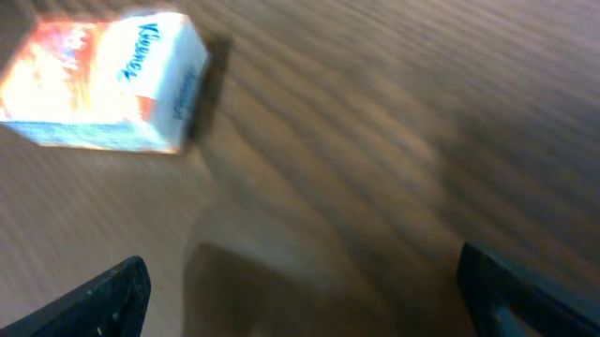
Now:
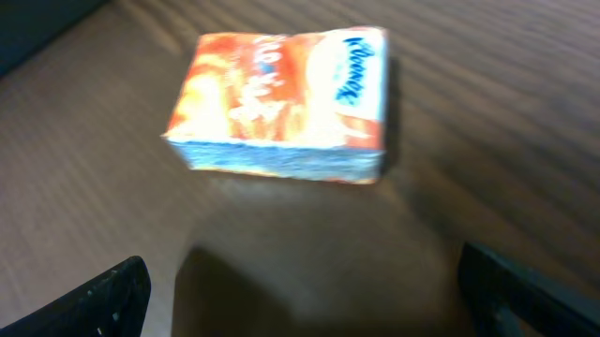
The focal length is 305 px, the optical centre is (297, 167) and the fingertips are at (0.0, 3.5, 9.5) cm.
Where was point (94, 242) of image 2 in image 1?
out of view
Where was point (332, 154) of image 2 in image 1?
[120, 128]
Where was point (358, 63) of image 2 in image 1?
[146, 46]
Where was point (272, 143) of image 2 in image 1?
[67, 120]
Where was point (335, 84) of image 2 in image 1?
[120, 66]
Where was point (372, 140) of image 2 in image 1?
[142, 115]
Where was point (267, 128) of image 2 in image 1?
[63, 107]
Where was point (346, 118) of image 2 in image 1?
[124, 96]
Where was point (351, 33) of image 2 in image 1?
[147, 19]
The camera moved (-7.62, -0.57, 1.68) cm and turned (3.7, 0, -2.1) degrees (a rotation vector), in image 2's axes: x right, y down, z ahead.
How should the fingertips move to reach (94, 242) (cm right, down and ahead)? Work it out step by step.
In image 1: out of view, so can't triangulate
Depth ~ 12.2 cm
Right of the camera = (x - centre x) * depth / focal length = (94 - 297) * 12.2 / 305 = -8.1 cm
Down from the camera = (y - centre y) * depth / focal length = (242 - 167) * 12.2 / 305 = 3.0 cm
From the fingertips = (right, down, depth) - fingertips = (-8.1, 3.0, 12.2) - (0.0, 3.5, 9.5) = (-8.1, -0.5, 2.7) cm
If I closed now, would that point be between the fingertips? no
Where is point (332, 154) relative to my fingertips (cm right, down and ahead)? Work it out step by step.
In image 1: (120, 128)
Lens distortion: small
Without the rotation = (120, 128) rotated by (-3.7, 0, 2.1) degrees = (122, 141)
Disparity in x = 122 - 332 = -210 px
Pixels from centre = 122 - 297 = -175 px
Depth = (focal length * move right - pixels from centre * move ahead) / disparity = (305 * (-7.62) - (-175) * 1.68) / (-210) = (-2324.1 - (-294)) / (-210) = -2030.1 / (-210) = 9.7 cm
Right of the camera = (x - centre x) * depth / focal length = (332 - 297) * 9.7 / 305 = 1.1 cm
Down from the camera = (y - centre y) * depth / focal length = (154 - 167) * 9.7 / 305 = -0.4 cm
From the fingertips = (right, down, depth) - fingertips = (1.1, -0.4, 9.7) - (0.0, 3.5, 9.5) = (1.1, -3.9, 0.2) cm
If I closed now, would that point be between the fingertips? no
